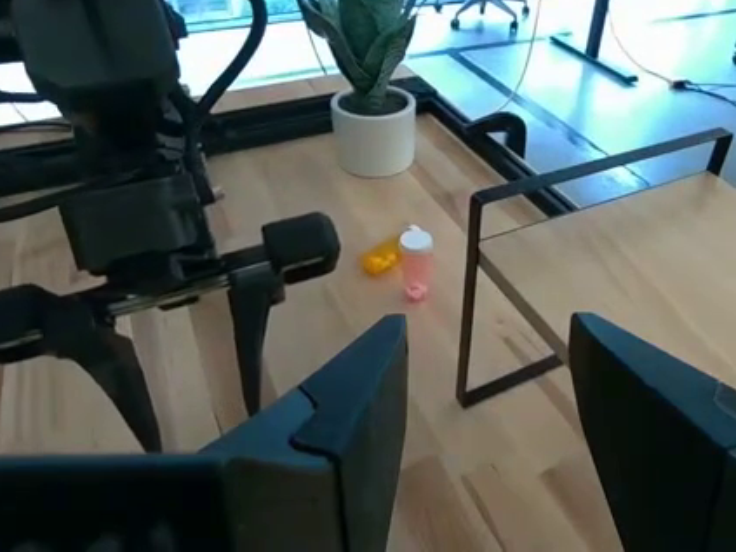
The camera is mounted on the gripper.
what is distance of the pink bottle near (416,241) to the camera
Use centimeters.
=> approx. 46.7 cm
Find the left/right offset of the pink bottle near (416,241) relative to the tips of the gripper. Use centimeters.
=> 3.4 cm left
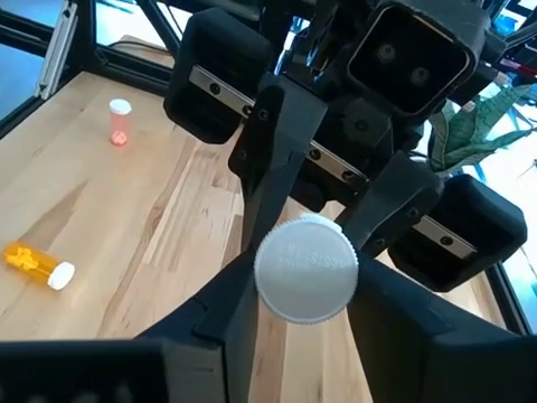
what is distance of the orange medicine bottle near (52,272) to the camera
Use centimeters.
=> approx. 35.1 cm
Find the left/right offset of the orange medicine bottle near (52,272) relative to the tips of the gripper. Use centimeters.
=> 22.5 cm left
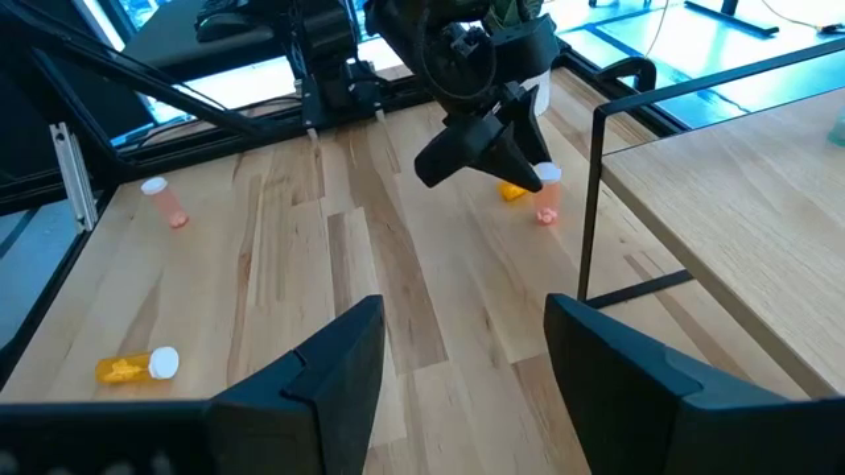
what is distance of the white cap near (165,356) to the camera
Use centimeters.
=> approx. 36.7 cm
Find the left/right offset of the white cap near (165,356) relative to the tips of the gripper. Use centimeters.
=> 24.1 cm left
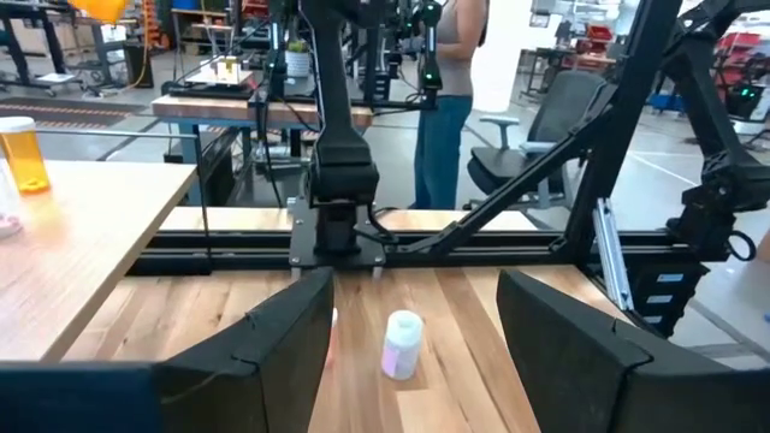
what is distance of the orange bottle near (28,170) to the camera
Use centimeters.
=> approx. 33.2 cm
Find the left/right offset of the orange bottle near (28,170) relative to the tips of the gripper. Use centimeters.
=> 32.1 cm left
